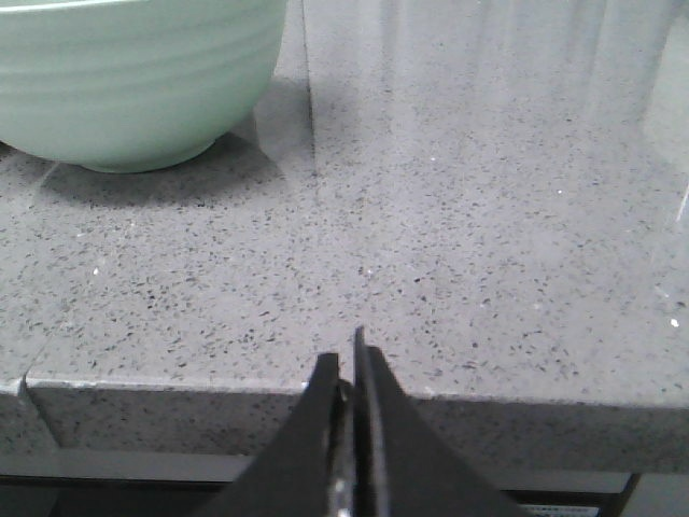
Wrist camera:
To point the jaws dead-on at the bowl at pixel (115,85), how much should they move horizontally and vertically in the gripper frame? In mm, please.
98 millimeters to the left; 55 millimeters up

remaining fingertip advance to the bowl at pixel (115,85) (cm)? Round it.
13 centimeters

